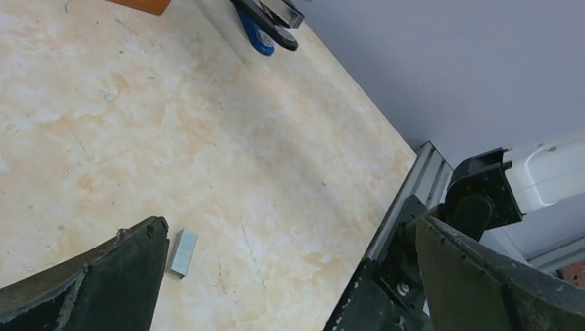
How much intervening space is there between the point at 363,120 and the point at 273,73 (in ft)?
0.573

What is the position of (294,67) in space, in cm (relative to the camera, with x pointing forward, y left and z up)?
(60.5, -0.2, 13.8)

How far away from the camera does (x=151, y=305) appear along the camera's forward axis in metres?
0.132

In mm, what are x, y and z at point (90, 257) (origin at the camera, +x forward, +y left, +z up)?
(102, 49, -22)

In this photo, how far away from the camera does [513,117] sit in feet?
2.350

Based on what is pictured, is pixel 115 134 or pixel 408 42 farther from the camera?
pixel 408 42

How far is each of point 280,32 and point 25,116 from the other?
0.306 metres

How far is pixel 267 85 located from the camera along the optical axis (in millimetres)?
528

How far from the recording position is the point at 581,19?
62.8cm

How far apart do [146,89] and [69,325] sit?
33.0cm

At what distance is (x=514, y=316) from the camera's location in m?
0.084

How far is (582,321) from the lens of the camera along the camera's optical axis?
6.5 centimetres

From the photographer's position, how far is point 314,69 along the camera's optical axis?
0.643 meters

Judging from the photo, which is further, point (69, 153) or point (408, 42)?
point (408, 42)

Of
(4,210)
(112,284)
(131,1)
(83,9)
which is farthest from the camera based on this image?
(131,1)

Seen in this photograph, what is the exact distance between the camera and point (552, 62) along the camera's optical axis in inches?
26.08

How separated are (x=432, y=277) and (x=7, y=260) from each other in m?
0.230

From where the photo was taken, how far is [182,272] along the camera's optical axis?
0.988 feet

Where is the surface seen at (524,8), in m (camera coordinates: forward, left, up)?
(0.652, -0.353, 0.238)

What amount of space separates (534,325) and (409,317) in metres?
0.394

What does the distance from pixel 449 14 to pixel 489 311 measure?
0.699 metres

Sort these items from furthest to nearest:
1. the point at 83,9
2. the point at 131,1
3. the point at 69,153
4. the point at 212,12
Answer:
the point at 212,12 > the point at 131,1 > the point at 83,9 > the point at 69,153

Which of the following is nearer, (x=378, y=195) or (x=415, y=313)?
(x=415, y=313)
